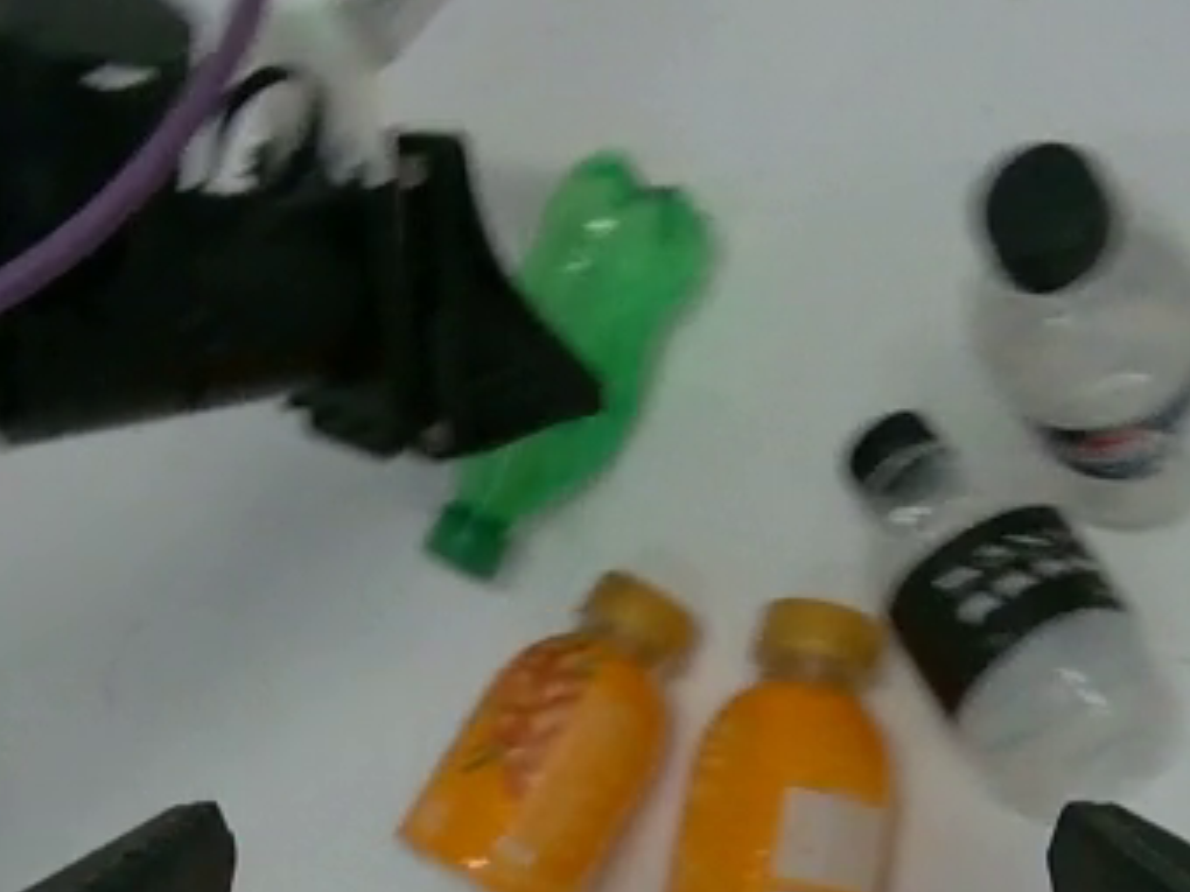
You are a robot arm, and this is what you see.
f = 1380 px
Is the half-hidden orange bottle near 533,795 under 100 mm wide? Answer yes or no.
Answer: yes
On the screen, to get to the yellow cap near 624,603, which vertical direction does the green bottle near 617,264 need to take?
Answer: down
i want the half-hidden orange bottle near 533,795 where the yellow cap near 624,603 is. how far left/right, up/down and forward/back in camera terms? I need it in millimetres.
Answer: 28 right, then 61 up, then 29 forward
